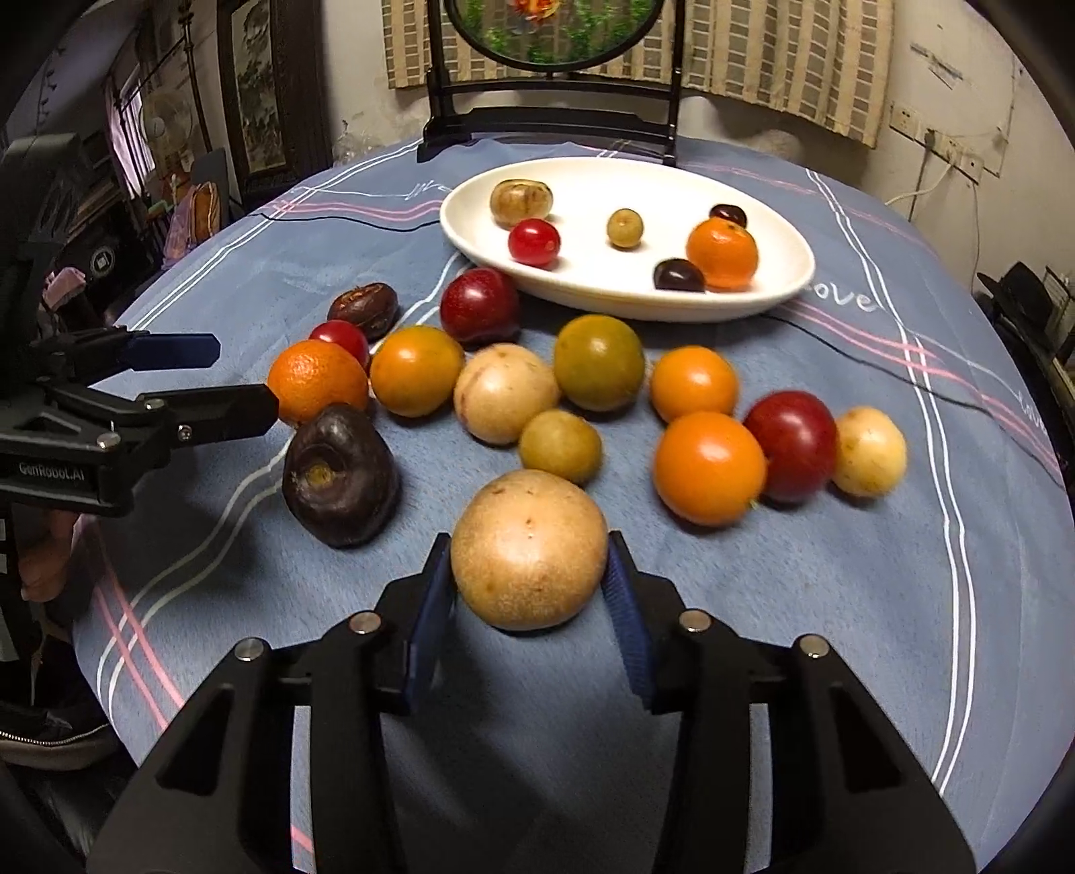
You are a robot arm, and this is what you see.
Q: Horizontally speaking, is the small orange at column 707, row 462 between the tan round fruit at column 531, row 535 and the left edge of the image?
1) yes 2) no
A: 2
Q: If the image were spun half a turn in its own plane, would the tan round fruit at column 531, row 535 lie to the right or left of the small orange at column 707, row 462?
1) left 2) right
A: 2
